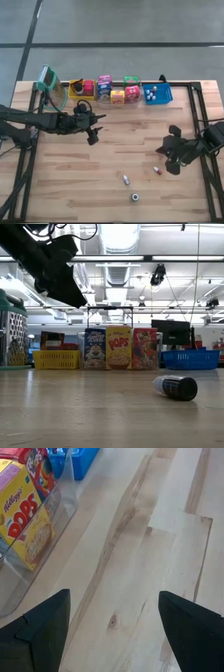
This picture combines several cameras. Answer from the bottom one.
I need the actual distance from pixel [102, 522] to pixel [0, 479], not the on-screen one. Pixel [0, 479] lies at a distance from pixel [102, 522] of about 16.4 cm.
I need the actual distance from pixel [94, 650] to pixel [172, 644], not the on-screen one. Pixel [172, 644] lies at a distance from pixel [94, 650] of about 16.1 cm.
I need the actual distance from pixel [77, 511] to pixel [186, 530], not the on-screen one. Pixel [186, 530] lies at a distance from pixel [77, 511] of about 17.4 cm.
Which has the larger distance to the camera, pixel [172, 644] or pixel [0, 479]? Comparing pixel [172, 644] with pixel [0, 479], the object at greater depth is pixel [0, 479].
